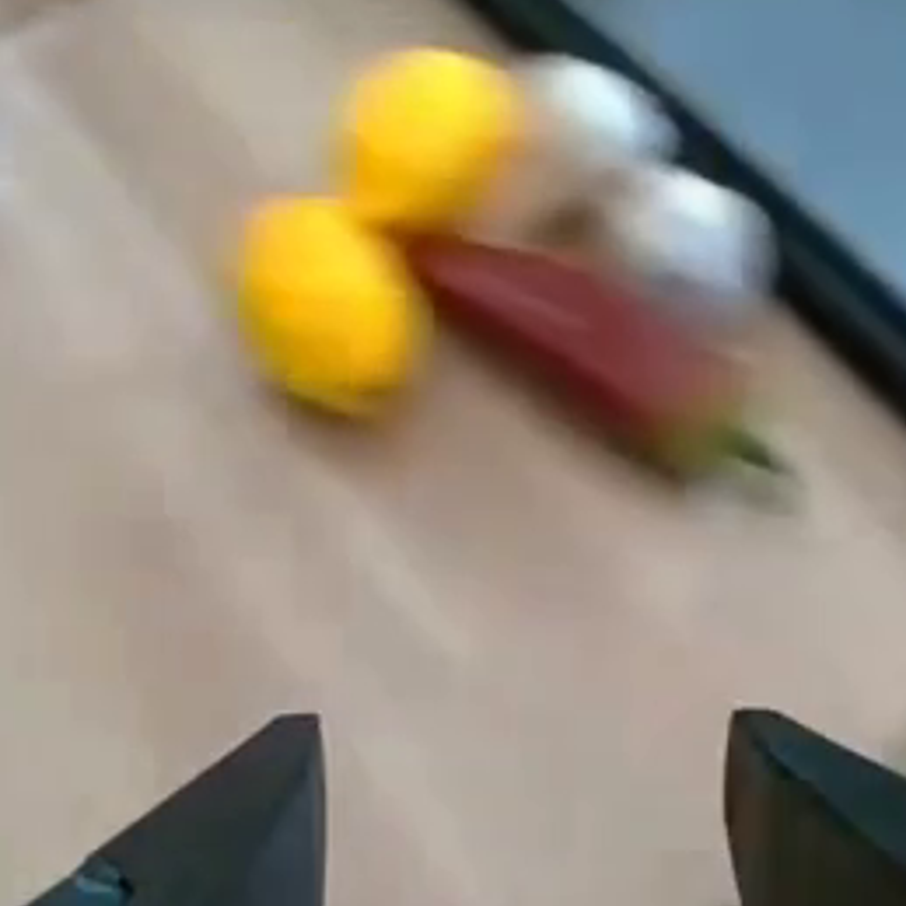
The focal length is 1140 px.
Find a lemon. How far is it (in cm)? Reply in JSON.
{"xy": [330, 299], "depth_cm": 32.2}
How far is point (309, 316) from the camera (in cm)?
32.4
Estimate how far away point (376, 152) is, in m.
0.35
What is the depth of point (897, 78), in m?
1.51
